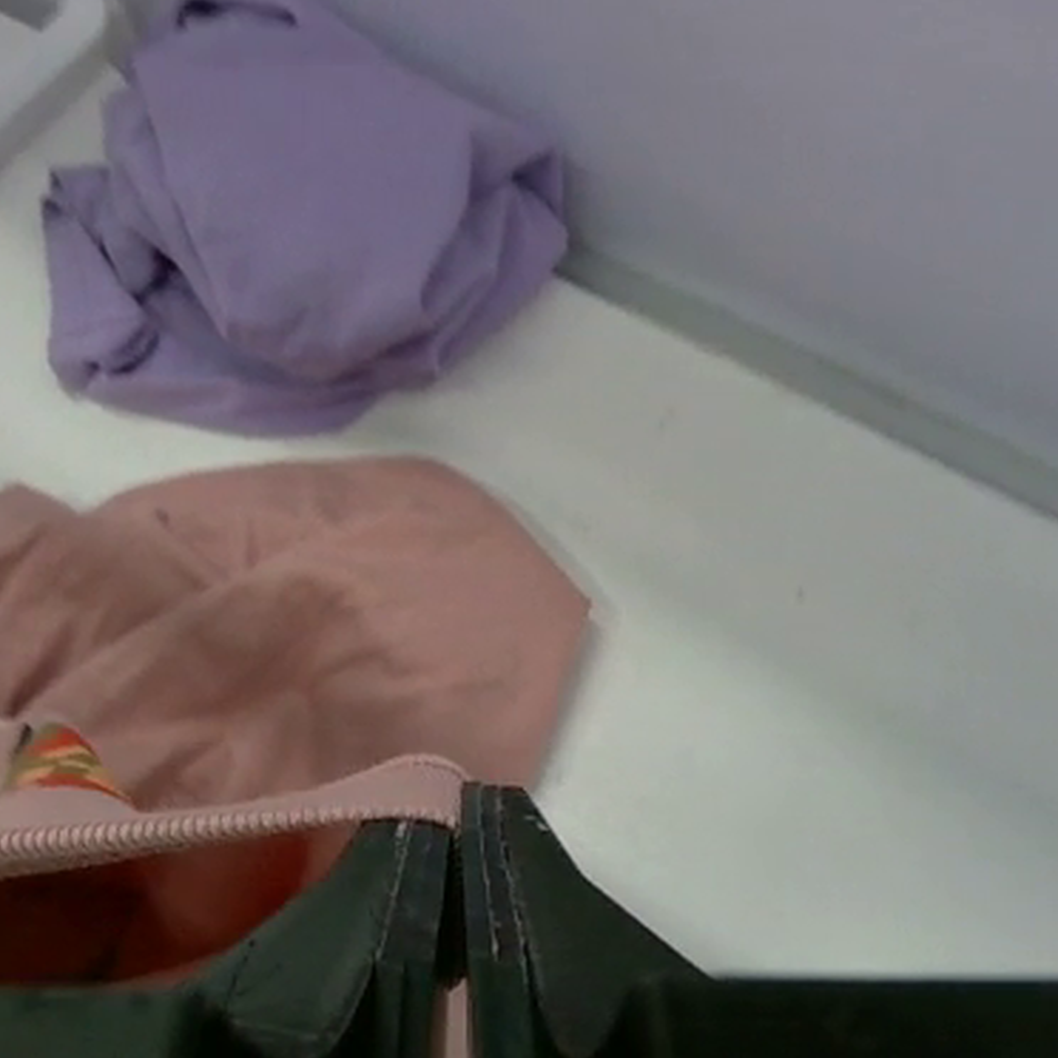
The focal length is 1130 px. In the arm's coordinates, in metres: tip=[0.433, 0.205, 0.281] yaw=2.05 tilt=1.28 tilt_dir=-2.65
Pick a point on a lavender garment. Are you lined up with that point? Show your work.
Lavender garment: pixel (305, 226)
Going straight down, the gripper lands at: (497, 1029)
Error right in the picture ≈ -0.075 m
Error up in the picture ≈ 0.309 m
Picture right, in the arm's axes = (cos(yaw), sin(yaw)) = (cos(2.05), sin(2.05)) = (-0.461, 0.887)
Picture up, in the arm's axes = (-sin(yaw), cos(yaw)) = (-0.887, -0.461)
Move = error right × picture right + error up × picture up = -0.075 × (-0.461, 0.887) + 0.309 × (-0.887, -0.461) = (-0.240, -0.209) m
Target = tip + move = (0.433, 0.205) + (-0.240, -0.209) = (0.193, -0.004) m
Distance to move = √((-0.240)² + (-0.209)²) = 0.318 m
Lined up (within 0.02 m)? 0.318 ≥ 0.02, so no
